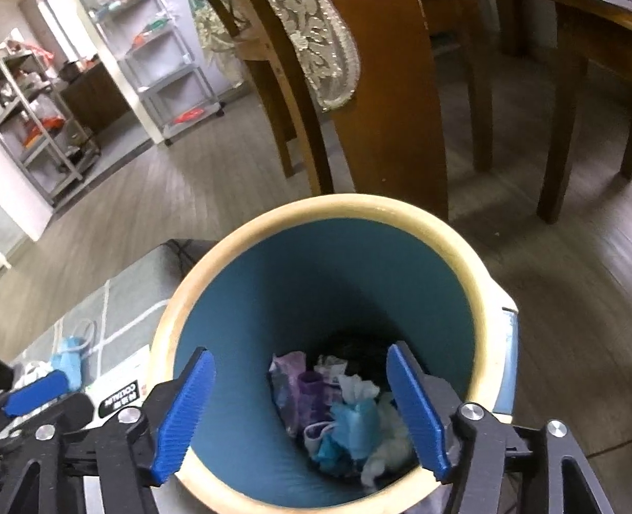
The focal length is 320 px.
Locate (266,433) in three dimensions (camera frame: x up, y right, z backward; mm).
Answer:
(-194, -53, -308)

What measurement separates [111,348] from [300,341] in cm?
23.0

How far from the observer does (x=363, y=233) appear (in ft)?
0.903

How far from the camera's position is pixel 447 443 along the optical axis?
0.216 ft

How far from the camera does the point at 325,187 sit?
0.510 m

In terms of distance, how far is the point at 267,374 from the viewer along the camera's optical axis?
1.171 ft

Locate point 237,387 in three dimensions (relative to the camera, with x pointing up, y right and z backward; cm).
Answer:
(-13.4, -8.1, -30.0)

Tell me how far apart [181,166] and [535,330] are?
4.084 feet

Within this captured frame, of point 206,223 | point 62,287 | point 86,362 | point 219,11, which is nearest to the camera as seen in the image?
point 86,362

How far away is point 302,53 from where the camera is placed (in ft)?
0.886

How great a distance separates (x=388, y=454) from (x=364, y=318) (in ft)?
0.551

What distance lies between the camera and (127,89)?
127.3 centimetres

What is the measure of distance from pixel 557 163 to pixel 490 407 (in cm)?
46.1

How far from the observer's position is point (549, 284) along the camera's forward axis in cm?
41.1

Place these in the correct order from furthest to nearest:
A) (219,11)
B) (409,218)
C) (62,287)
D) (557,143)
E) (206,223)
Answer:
(62,287), (206,223), (219,11), (557,143), (409,218)

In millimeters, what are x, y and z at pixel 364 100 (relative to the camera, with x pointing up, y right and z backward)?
(142, 45, -260)

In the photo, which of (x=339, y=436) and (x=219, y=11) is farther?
(x=219, y=11)

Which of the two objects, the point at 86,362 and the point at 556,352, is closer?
the point at 86,362

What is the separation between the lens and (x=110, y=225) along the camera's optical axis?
1063 mm

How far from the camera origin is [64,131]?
1.911 metres

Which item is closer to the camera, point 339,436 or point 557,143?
point 339,436

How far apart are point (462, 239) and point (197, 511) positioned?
27.0 centimetres

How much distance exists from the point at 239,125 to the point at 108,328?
110.0 centimetres
